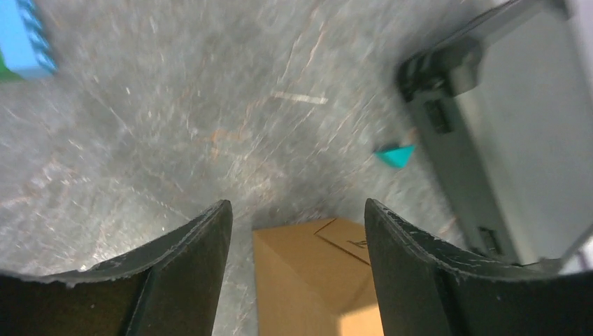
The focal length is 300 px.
Q1. How far is the point at [233, 312] from me, looking through this camera?
Options: 22 centimetres | 33 centimetres
A1. 33 centimetres

Q2. the point at [351, 106] vs the point at [63, 166], which is further away
Options: the point at [351, 106] | the point at [63, 166]
A2. the point at [351, 106]

Q3. Is the camera closer to the point at [565, 243] than to the point at [211, 108]?
Options: Yes | No
A3. No

